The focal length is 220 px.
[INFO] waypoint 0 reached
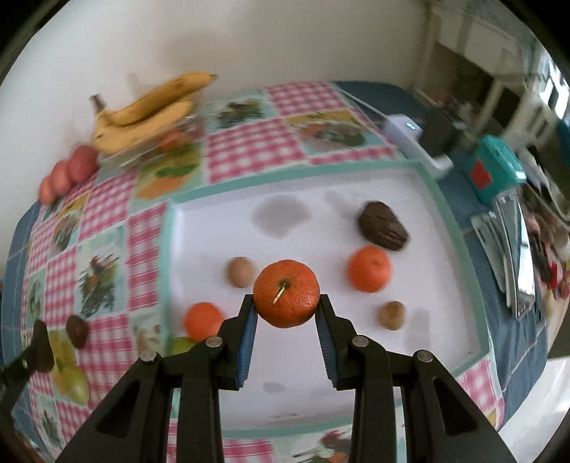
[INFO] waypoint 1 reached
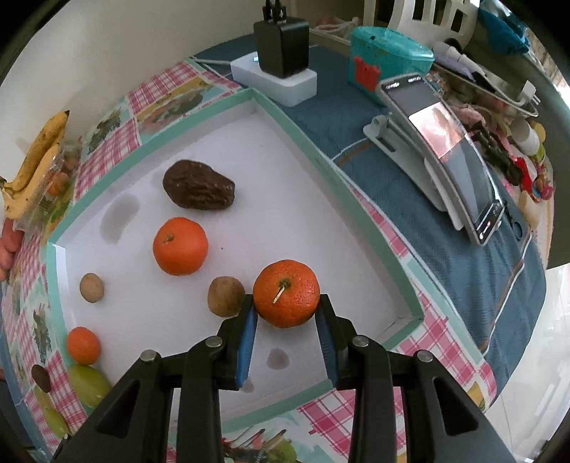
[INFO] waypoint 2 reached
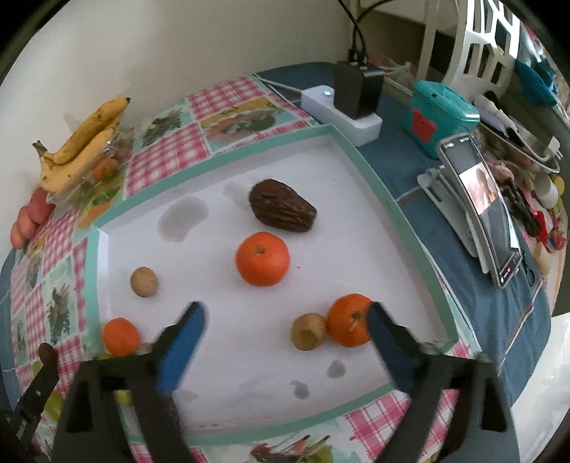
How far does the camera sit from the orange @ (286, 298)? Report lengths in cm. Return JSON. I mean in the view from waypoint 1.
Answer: {"value_cm": 10.1}
